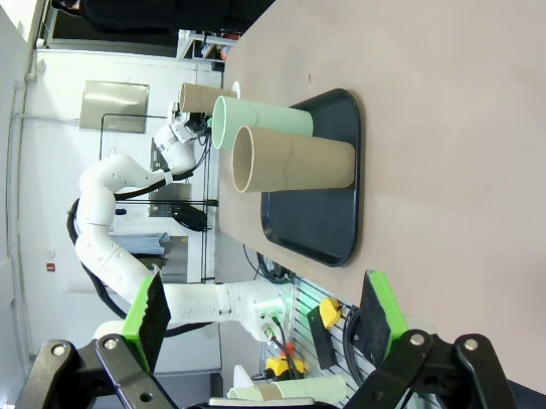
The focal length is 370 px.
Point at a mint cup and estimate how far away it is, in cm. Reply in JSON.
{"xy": [232, 113], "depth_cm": 54.5}
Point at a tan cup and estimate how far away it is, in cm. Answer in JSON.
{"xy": [270, 160], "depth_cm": 43.1}
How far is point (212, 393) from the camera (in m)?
4.507
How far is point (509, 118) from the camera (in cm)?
26.9
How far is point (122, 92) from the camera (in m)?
4.024
